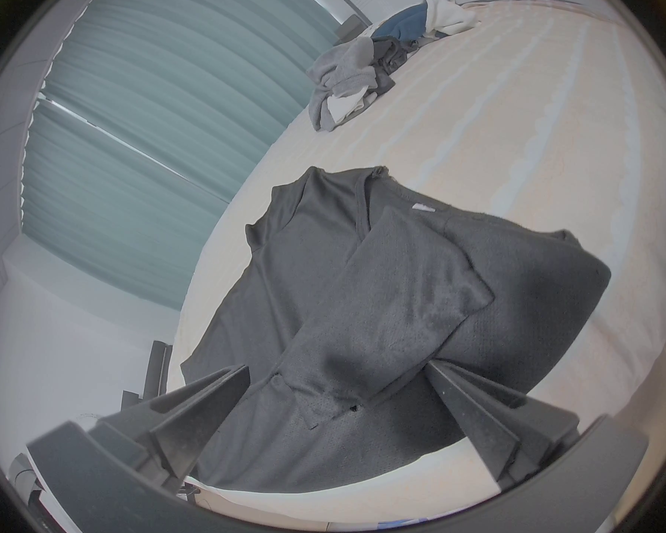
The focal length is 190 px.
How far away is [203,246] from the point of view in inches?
68.06

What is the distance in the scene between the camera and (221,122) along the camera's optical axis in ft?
3.739

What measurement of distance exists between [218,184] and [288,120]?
78.6 cm

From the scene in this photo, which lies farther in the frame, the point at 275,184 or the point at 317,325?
the point at 275,184

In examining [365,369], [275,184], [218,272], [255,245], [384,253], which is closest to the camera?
[365,369]

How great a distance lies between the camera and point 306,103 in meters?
1.236

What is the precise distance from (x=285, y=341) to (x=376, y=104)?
403mm

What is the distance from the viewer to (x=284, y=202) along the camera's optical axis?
1.083 ft

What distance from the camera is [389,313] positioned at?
11.3 cm

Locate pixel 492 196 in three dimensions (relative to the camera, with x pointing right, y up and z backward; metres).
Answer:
(0.108, 0.047, -0.104)

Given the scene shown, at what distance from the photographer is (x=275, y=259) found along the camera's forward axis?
0.870 ft

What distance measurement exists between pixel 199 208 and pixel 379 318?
6.344ft

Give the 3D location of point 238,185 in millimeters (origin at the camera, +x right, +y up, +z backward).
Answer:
(-807, 693, -1477)

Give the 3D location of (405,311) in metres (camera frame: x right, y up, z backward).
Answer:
(0.042, -0.026, -0.107)

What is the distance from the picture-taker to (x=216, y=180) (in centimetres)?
140.0

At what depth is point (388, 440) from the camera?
0.270 feet

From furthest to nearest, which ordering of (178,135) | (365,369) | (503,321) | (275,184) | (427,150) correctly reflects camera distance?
1. (178,135)
2. (275,184)
3. (427,150)
4. (365,369)
5. (503,321)

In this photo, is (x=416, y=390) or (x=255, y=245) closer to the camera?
(x=416, y=390)

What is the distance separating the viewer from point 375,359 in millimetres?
107

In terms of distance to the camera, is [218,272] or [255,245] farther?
[218,272]

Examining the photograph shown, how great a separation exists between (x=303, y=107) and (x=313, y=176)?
1502 mm

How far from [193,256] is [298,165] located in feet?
6.376

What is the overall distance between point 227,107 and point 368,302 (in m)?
1.757
